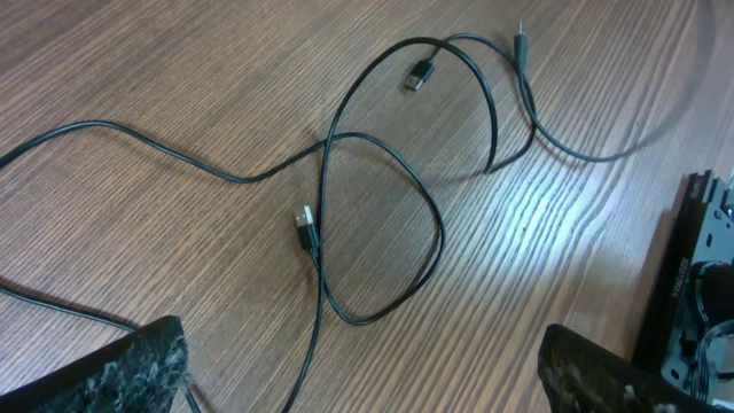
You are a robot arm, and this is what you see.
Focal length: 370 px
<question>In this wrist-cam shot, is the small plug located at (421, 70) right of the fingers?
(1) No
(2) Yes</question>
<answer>2</answer>
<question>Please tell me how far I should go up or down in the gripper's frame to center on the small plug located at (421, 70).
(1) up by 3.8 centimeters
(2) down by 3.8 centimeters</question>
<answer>1</answer>
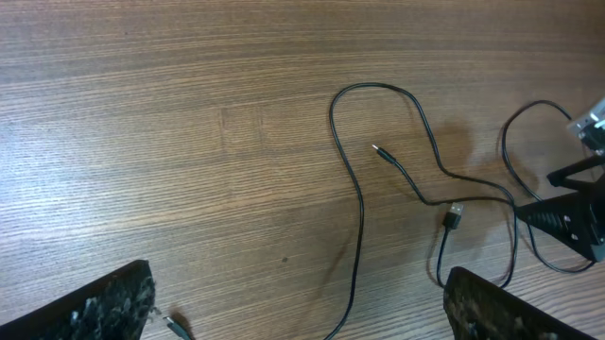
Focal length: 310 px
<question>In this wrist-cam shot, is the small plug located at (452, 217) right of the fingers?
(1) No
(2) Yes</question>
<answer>2</answer>
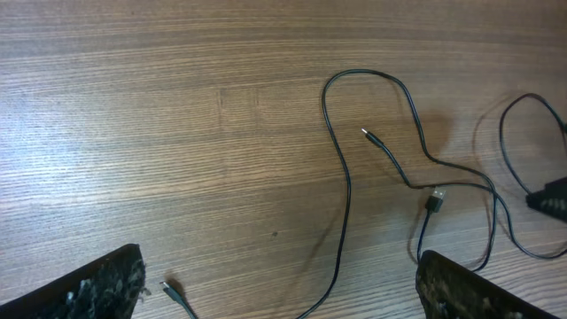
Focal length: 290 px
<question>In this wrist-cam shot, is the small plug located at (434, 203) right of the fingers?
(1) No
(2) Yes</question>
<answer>2</answer>
